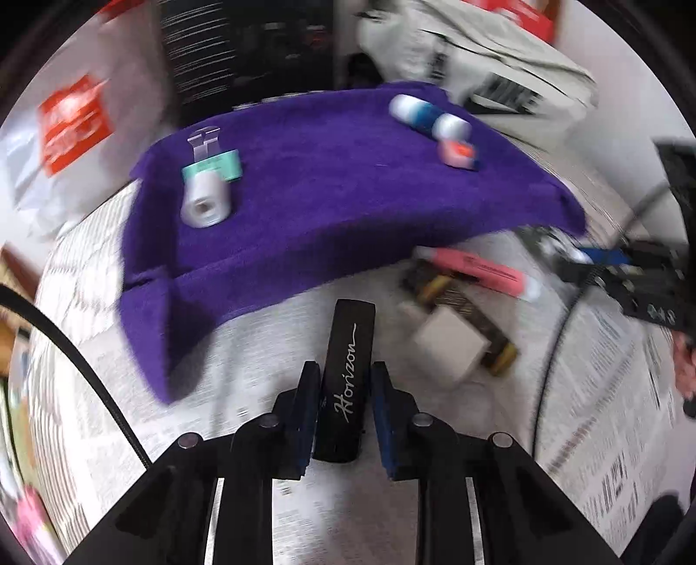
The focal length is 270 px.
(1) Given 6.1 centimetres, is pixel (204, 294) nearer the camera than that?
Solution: no
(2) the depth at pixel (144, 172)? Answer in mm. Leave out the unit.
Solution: 161
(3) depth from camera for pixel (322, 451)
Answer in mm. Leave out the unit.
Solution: 101
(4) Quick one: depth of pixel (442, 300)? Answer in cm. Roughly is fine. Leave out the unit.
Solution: 14
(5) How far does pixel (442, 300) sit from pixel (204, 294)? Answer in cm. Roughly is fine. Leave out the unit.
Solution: 12
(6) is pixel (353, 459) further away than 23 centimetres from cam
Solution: no
